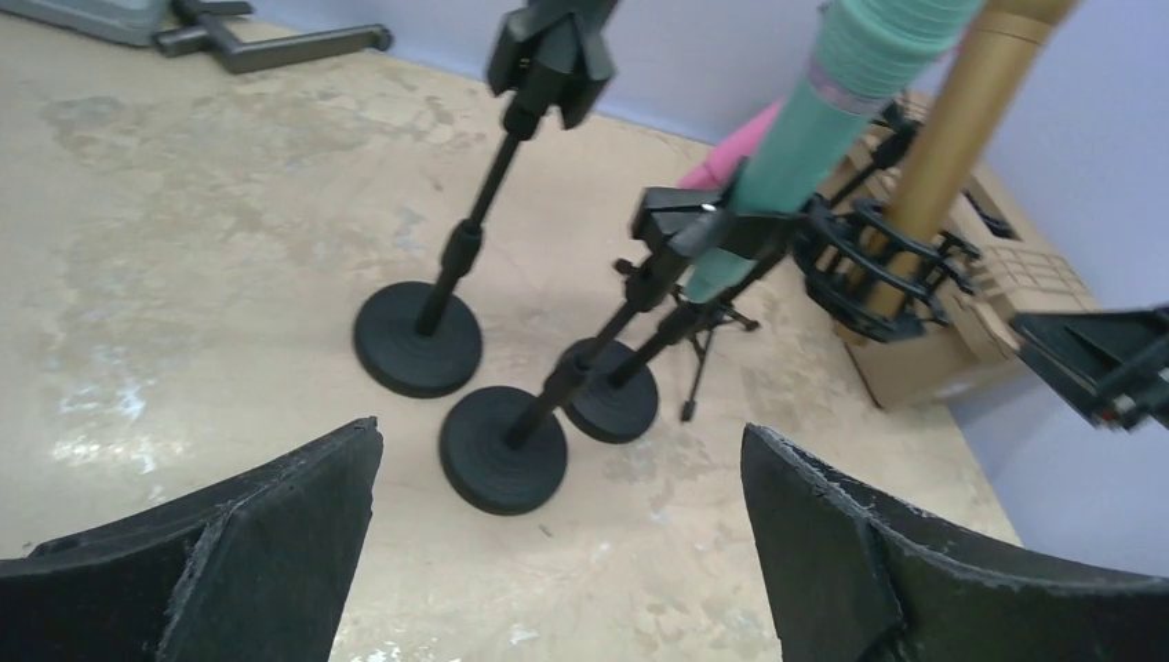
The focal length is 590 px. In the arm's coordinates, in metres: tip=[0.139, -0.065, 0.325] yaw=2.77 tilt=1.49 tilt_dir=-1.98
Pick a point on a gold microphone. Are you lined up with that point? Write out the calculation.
Gold microphone: at (1008, 33)
Where the gripper would land, going straight down: (364, 641)
Error right in the picture: about 0.185 m
Error up in the picture: about 0.209 m
Picture right, in the arm's axes = (cos(yaw), sin(yaw)) = (cos(2.77), sin(2.77)) = (-0.932, 0.363)
Picture up, in the arm's axes = (-sin(yaw), cos(yaw)) = (-0.363, -0.932)
Move = error right * picture right + error up * picture up = 0.185 * (-0.932, 0.363) + 0.209 * (-0.363, -0.932) = (-0.248, -0.128) m
Target = tip + move = (0.139, -0.065) + (-0.248, -0.128) = (-0.109, -0.193) m
Length of the move = sqrt((-0.248)^2 + (-0.128)^2) = 0.279 m
Lined up (within 0.02 m)? 0.279 >= 0.02, so no
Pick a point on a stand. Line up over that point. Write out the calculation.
Stand: at (415, 327)
Where the gripper would land, going straight down: (364, 641)
Error right in the picture: about -0.013 m (measured parallel to the ground, though from here the point appears right of the landing spot)
Error up in the picture: about 0.233 m
Picture right, in the arm's axes = (cos(yaw), sin(yaw)) = (cos(2.77), sin(2.77)) = (-0.932, 0.363)
Picture up, in the arm's axes = (-sin(yaw), cos(yaw)) = (-0.363, -0.932)
Move = error right * picture right + error up * picture up = -0.013 * (-0.932, 0.363) + 0.233 * (-0.363, -0.932) = (-0.072, -0.222) m
Target = tip + move = (0.139, -0.065) + (-0.072, -0.222) = (0.067, -0.287) m
Length of the move = sqrt((-0.072)^2 + (-0.222)^2) = 0.233 m
Already lined up (within 0.02 m)? 0.233 >= 0.02, so no
